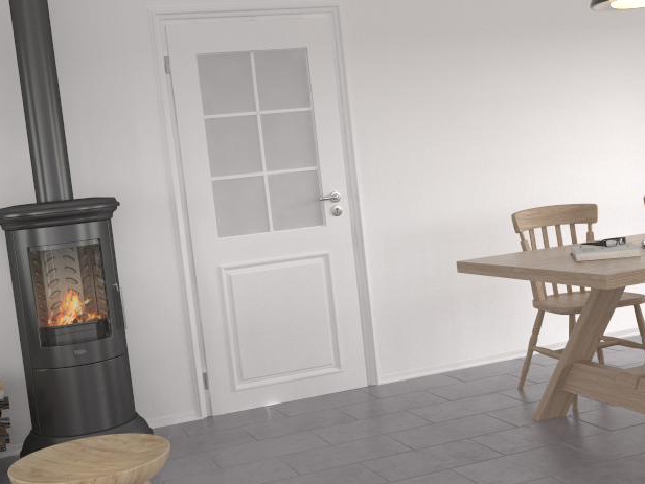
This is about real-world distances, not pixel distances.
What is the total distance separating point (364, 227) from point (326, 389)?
0.90m

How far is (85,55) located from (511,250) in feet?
8.50

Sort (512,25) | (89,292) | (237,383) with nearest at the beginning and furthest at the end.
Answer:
(89,292) → (237,383) → (512,25)

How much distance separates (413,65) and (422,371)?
1.70m

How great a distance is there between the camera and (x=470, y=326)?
209 inches

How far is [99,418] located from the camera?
399 centimetres

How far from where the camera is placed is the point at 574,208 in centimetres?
468

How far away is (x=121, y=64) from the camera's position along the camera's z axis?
458cm

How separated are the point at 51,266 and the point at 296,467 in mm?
1333

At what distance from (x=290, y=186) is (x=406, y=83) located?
876 mm

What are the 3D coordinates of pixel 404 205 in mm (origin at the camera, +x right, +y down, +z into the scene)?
(450, -201, 5132)

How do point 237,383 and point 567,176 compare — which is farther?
point 567,176

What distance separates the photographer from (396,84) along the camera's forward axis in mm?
5100

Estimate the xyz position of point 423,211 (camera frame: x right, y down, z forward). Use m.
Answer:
(0.56, -0.17, 5.18)

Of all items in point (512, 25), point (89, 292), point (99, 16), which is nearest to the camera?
point (89, 292)

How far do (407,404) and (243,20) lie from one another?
2.13 metres

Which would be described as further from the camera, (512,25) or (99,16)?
(512,25)

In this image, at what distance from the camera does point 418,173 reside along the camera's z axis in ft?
16.9

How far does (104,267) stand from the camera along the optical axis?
4035 mm

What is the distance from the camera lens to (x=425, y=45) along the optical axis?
516 cm

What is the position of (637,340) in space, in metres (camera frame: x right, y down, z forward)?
(1.88, 0.59, 5.55)

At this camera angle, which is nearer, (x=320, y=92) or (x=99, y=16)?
(x=99, y=16)

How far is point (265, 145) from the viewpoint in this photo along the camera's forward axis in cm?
487
